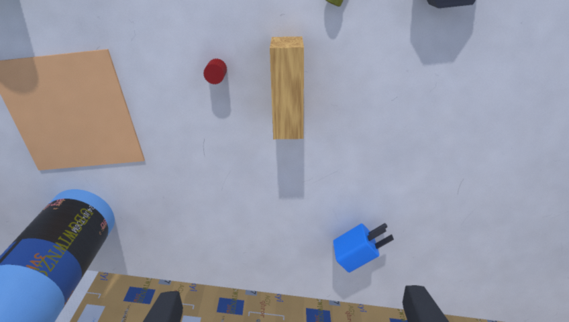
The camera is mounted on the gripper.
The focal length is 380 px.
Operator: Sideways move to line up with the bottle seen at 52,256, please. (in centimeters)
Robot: Left by 17.6 centimeters
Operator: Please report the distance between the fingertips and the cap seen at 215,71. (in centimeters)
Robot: 20.0 centimeters
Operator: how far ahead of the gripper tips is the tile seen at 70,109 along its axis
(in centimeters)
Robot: 20.8 centimeters
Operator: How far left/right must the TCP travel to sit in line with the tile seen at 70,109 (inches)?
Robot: Left by 6.9 inches
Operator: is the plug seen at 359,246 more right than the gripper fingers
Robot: Yes
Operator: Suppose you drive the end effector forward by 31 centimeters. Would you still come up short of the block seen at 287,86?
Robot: No
